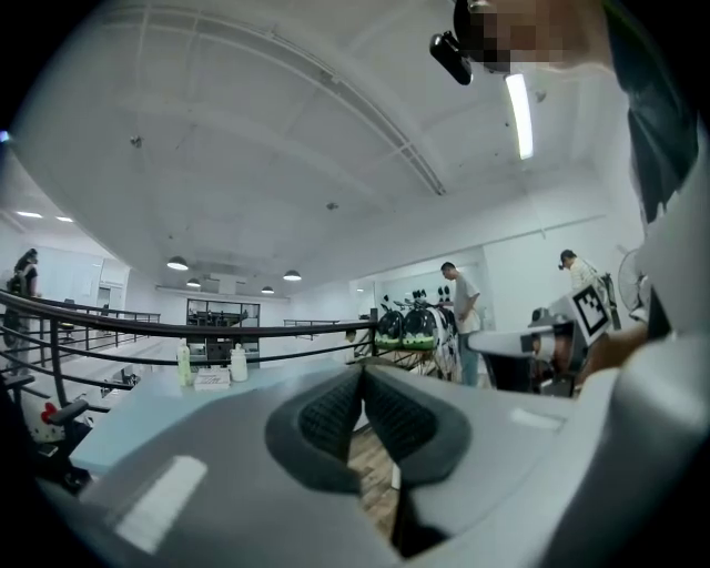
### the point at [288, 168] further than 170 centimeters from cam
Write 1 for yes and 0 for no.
1

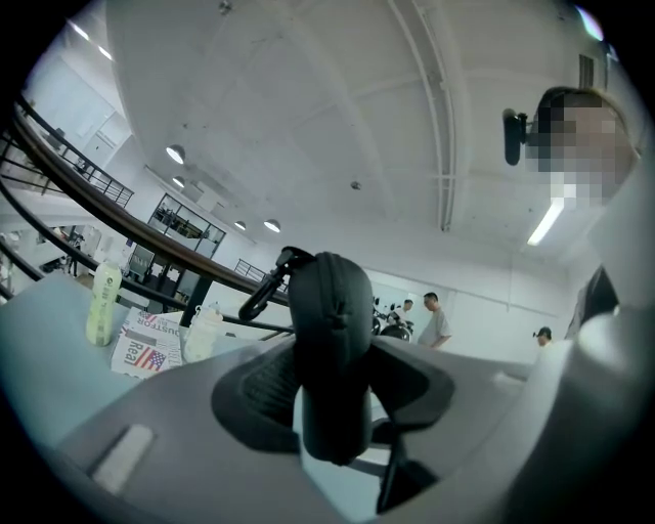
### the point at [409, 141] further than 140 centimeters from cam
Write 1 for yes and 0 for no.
1

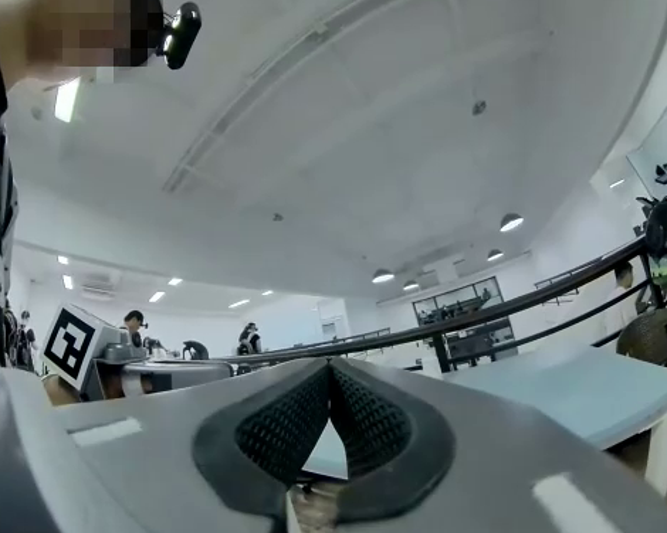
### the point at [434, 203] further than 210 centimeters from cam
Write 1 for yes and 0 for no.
1

